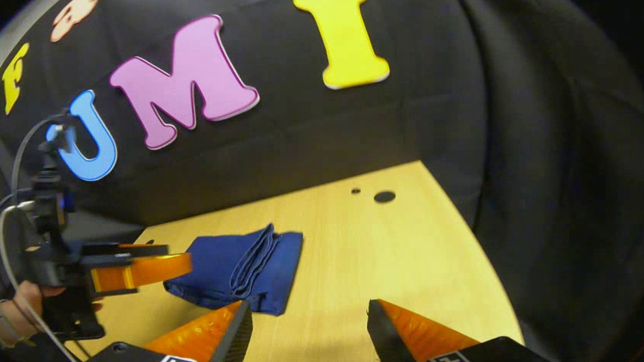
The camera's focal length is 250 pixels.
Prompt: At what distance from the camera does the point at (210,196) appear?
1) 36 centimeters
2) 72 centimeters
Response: 2)

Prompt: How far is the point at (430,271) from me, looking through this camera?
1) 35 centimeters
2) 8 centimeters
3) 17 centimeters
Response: 1)

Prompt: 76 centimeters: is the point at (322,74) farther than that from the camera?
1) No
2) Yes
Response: 1)

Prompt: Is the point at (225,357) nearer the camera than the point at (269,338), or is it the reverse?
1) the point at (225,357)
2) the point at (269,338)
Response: 1)

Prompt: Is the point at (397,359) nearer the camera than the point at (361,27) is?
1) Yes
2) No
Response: 1)

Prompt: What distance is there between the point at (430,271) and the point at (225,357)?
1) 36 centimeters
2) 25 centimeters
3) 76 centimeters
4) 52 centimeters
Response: 1)

